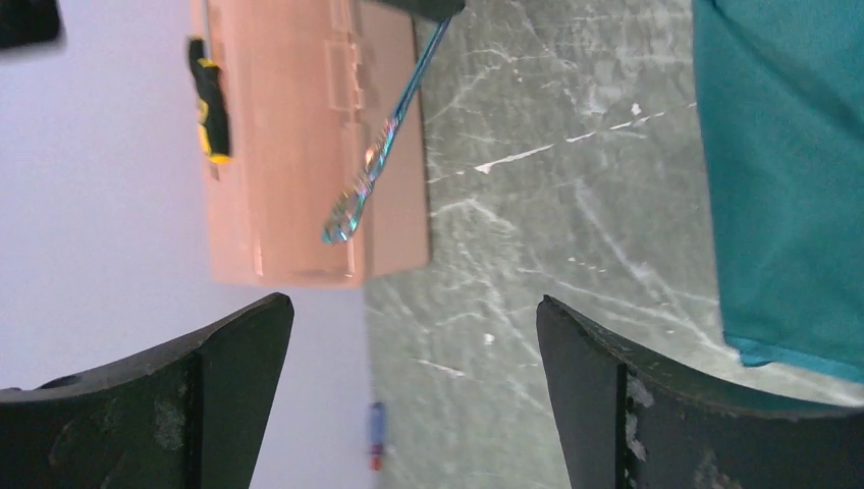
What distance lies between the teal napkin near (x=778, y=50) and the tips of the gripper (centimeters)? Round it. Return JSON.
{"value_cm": 25}
